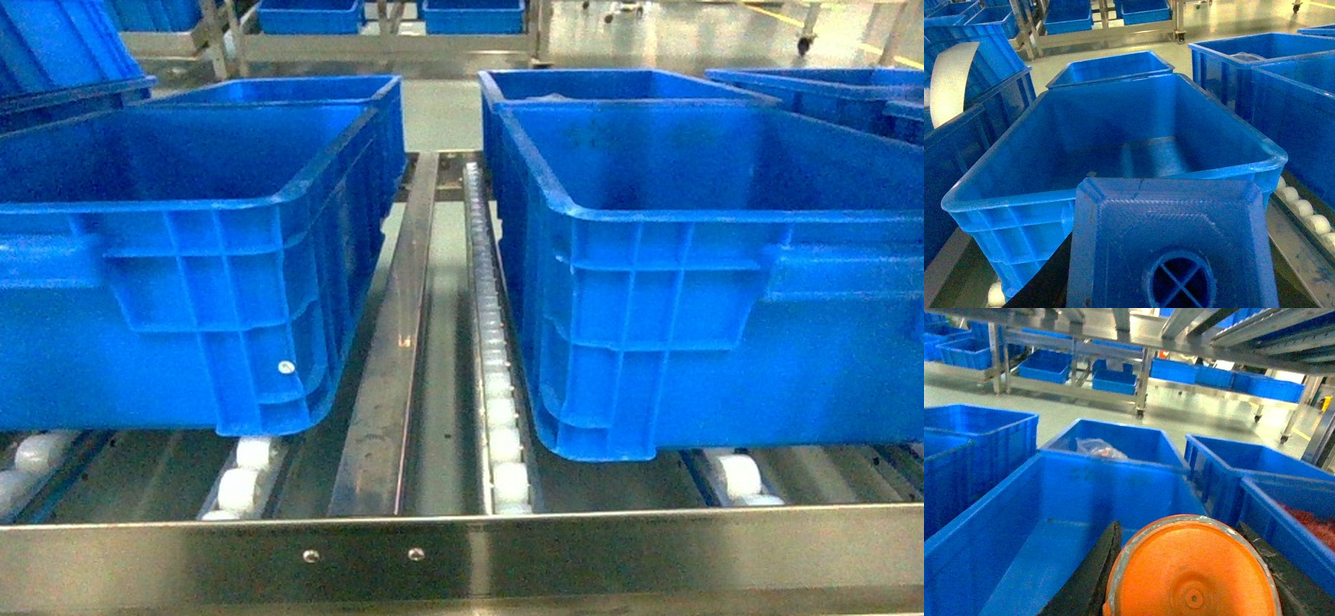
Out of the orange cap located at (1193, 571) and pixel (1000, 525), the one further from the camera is pixel (1000, 525).
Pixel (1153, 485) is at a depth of 22.7in.
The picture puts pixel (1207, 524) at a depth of 2.7in.
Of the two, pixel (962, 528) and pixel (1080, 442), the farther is pixel (1080, 442).
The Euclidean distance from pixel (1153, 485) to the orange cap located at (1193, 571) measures 20.2in.
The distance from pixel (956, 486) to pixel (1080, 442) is 15.6in.
